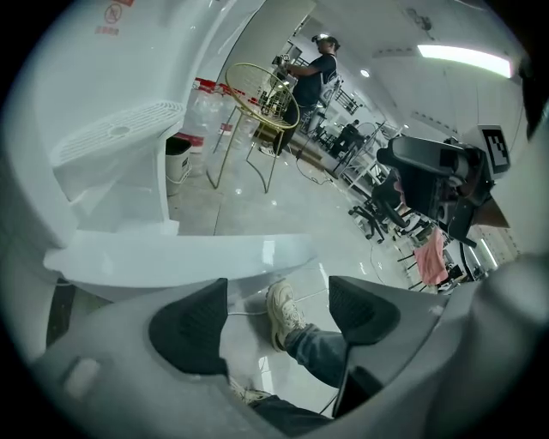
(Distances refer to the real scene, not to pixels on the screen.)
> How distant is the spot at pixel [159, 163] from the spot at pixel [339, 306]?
About 41.5 centimeters.
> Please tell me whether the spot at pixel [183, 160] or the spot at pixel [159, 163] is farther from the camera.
The spot at pixel [183, 160].
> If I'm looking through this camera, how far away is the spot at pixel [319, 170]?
About 243.8 centimeters.
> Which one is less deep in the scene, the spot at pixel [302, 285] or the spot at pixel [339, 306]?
The spot at pixel [339, 306].
